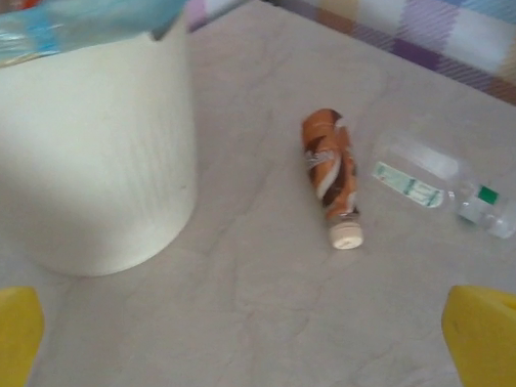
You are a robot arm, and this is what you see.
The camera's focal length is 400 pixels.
The lateral correction needed for the white cap @ (345, 235) is to the right.
In the gripper's forward direction, the gap from the tips to the white cap @ (345, 235) measures 10.5 inches.
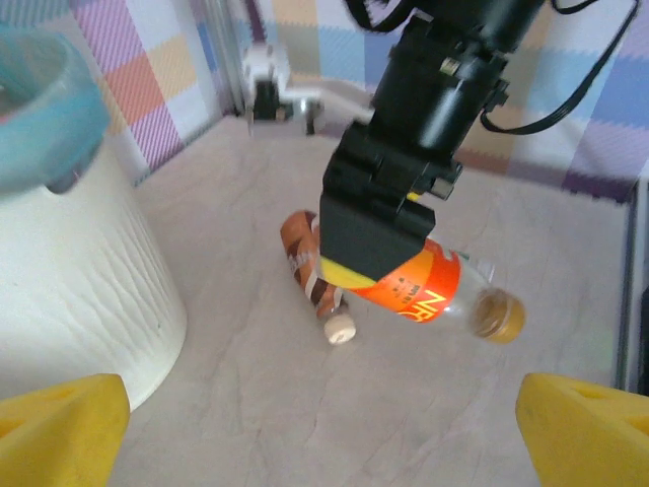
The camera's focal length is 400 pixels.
The lateral correction needed for the white cap @ (339, 327) is to the right.
In the gripper's forward direction, the gap from the tips to the white cap @ (339, 327) measures 10.7 inches.
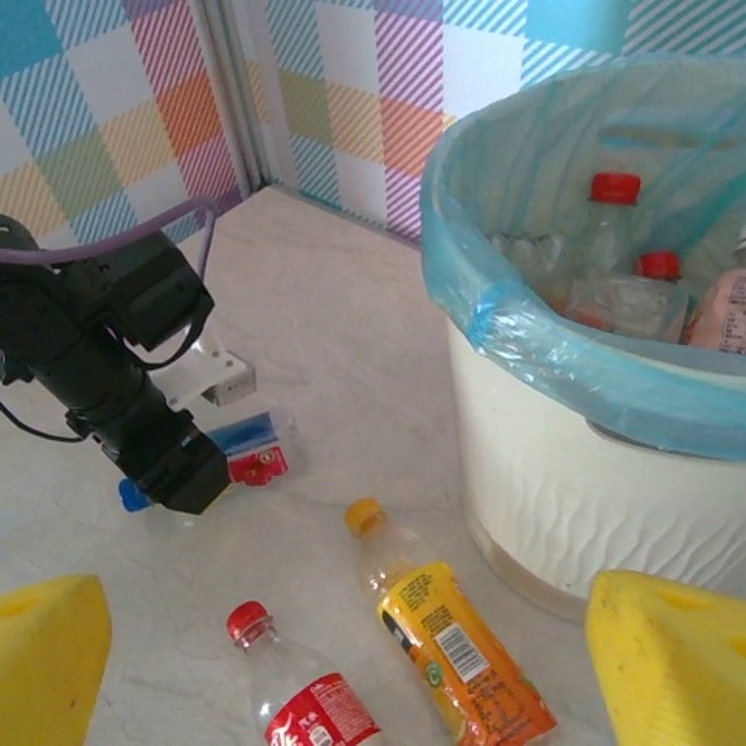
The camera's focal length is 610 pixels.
The lateral correction needed for the bottle @ (490, 706) is to the right.
In the gripper's forward direction, the gap from the tips to the bottle @ (490, 706) measures 6.7 inches.
